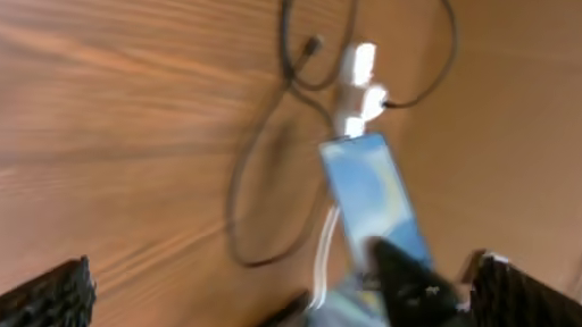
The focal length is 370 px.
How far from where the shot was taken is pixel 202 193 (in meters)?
0.37

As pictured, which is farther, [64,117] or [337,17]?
[337,17]

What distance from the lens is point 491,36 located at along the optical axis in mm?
864

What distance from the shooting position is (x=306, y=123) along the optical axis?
0.50 m

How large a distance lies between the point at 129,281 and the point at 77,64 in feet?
0.62

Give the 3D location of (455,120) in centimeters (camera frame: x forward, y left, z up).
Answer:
(92.6, -40.5, 10.6)

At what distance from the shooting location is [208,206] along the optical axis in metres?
0.38

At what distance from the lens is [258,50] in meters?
0.38

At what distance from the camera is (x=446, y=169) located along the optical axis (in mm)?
949

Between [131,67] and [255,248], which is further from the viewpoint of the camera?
[255,248]

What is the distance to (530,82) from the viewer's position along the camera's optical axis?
0.84 metres

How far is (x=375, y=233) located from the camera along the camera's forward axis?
385 mm

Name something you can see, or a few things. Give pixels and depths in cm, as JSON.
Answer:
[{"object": "blue-white screen", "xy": [370, 191], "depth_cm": 40.1}]

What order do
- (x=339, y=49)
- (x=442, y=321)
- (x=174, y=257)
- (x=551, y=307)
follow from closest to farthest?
(x=551, y=307) → (x=442, y=321) → (x=174, y=257) → (x=339, y=49)

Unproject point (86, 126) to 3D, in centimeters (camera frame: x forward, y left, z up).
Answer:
(24.4, 13.9, 2.5)

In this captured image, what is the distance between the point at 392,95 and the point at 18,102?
70.9cm

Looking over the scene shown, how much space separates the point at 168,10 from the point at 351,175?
245mm

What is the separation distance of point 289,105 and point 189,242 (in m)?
0.20
